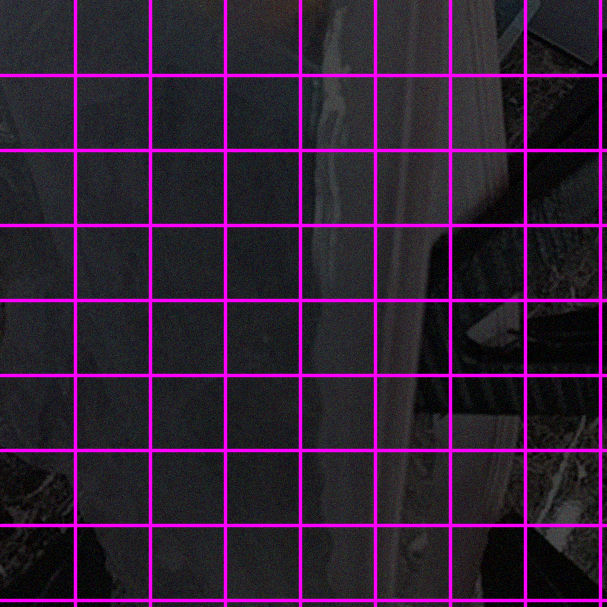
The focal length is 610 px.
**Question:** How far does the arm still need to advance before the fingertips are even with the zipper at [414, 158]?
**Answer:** 10 millimetres

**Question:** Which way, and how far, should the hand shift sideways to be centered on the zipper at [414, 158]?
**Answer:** Right: 14 millimetres

